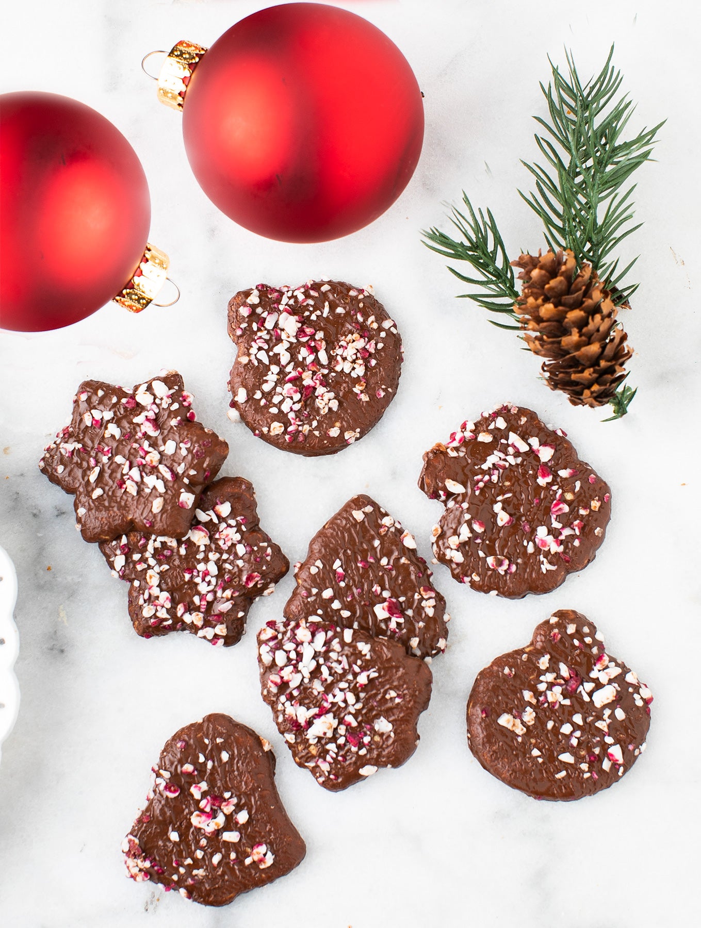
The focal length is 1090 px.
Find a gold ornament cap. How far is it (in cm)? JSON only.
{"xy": [145, 280], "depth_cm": 29.2}
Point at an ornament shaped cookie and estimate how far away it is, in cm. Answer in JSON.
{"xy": [514, 504], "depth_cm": 33.4}
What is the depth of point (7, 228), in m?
0.249
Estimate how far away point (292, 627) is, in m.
0.332
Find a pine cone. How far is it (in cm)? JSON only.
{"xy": [571, 328], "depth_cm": 29.4}
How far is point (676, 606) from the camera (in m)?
0.337
